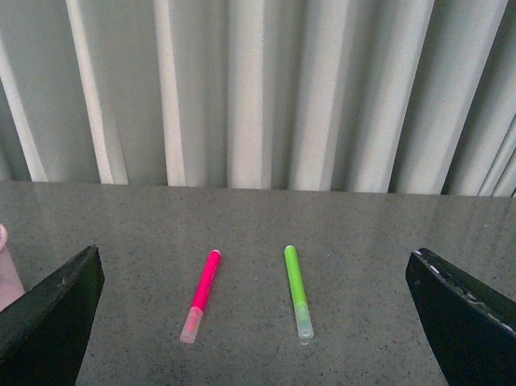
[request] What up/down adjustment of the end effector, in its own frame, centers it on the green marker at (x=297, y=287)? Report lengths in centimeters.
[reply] Move 26.1 centimeters down.
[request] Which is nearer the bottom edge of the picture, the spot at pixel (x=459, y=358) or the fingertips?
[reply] The spot at pixel (x=459, y=358) is closer to the bottom edge than the fingertips.
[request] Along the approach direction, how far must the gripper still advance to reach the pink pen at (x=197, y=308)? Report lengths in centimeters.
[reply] Close to 20.3 centimeters.
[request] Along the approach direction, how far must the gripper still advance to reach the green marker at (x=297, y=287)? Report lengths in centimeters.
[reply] Close to 23.3 centimeters.
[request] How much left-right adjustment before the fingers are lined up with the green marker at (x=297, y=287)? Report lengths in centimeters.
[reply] Looks like 8.4 centimeters right.
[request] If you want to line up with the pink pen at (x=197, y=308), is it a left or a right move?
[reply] Left.
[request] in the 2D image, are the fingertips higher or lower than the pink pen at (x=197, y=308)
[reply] The fingertips are higher in the 2D image.
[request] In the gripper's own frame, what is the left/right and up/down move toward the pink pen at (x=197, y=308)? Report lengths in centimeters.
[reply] Shift 3.1 centimeters left and 26.0 centimeters down.
